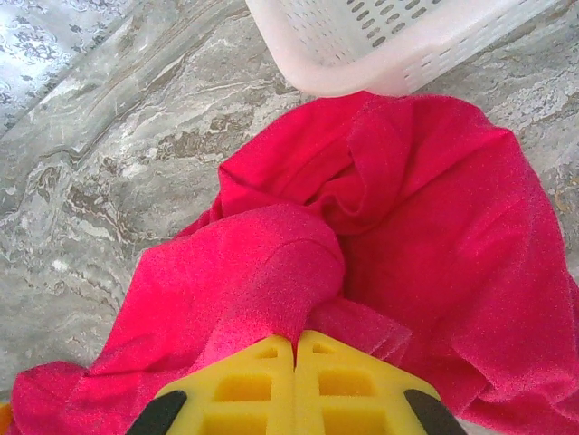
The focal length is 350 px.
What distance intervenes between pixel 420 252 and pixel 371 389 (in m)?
0.141

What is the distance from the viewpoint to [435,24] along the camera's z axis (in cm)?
14.0

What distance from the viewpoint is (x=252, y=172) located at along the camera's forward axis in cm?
27.2

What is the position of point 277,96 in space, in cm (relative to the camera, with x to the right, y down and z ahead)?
(-1.2, -10.4, 30.4)

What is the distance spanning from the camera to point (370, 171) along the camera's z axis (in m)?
0.201

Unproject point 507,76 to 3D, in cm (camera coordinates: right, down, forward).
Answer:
(13.7, -8.9, 22.1)

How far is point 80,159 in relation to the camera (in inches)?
17.02

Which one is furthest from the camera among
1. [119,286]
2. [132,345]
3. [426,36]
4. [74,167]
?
[74,167]

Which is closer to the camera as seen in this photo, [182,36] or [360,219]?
[360,219]

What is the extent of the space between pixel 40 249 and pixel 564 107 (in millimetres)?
546

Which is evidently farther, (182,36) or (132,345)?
(182,36)

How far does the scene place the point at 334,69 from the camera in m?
0.161

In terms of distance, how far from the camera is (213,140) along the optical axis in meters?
0.332

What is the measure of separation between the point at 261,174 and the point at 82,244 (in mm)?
263

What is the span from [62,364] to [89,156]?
0.238m

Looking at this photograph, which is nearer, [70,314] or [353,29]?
[353,29]

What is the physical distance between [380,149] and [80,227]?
1.205 ft

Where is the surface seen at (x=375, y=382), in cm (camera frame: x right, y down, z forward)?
(1.6, 3.1, 6.7)

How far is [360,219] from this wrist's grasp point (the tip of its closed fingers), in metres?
0.128

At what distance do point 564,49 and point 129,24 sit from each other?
0.441 m

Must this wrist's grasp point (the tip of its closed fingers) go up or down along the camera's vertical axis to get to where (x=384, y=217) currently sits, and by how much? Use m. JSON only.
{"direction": "up", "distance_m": 0.036}

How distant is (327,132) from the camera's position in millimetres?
251

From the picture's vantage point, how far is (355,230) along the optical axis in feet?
0.700

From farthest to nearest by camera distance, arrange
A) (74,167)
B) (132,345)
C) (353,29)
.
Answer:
(74,167), (132,345), (353,29)

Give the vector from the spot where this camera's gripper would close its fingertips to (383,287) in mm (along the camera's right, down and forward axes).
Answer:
(52, 4, 109)

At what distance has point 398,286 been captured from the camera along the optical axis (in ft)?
0.651

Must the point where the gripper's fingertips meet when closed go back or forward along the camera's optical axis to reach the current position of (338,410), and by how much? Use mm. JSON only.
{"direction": "back", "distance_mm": 34}
